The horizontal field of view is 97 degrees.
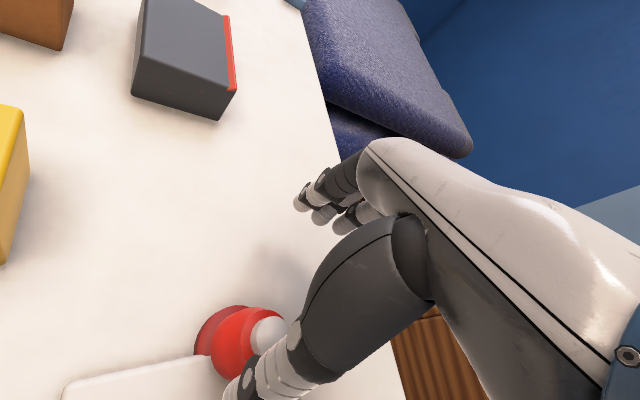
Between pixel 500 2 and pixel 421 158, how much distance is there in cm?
270.7

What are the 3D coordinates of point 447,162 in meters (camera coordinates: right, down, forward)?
(0.052, -0.015, 0.117)

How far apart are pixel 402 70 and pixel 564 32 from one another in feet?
4.587

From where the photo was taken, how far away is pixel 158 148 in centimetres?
31.1

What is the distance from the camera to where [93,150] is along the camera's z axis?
270 millimetres

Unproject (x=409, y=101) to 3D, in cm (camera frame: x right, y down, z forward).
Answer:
(32.5, -35.7, 104.0)

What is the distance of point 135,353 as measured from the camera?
22.3 centimetres

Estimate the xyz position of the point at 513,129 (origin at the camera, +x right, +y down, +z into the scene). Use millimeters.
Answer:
(1283, -468, 1901)

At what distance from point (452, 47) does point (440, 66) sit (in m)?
0.156

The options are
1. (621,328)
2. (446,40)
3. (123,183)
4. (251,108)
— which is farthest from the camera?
(446,40)

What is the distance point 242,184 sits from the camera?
0.359 metres

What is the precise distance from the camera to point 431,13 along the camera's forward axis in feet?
7.613

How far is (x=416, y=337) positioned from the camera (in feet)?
3.150

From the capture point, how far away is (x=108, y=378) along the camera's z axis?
0.197 meters

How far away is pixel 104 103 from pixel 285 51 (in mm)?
371

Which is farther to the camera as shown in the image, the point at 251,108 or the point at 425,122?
the point at 425,122

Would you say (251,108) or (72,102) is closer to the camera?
(72,102)

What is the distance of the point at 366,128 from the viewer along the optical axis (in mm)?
1085

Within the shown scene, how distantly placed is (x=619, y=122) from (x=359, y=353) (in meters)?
2.161

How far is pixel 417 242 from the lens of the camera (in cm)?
9.8

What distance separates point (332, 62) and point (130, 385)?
83.1cm

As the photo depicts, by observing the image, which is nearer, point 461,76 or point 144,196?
point 144,196

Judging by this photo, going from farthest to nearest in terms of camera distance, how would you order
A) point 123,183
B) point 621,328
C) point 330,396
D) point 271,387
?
1. point 330,396
2. point 123,183
3. point 271,387
4. point 621,328
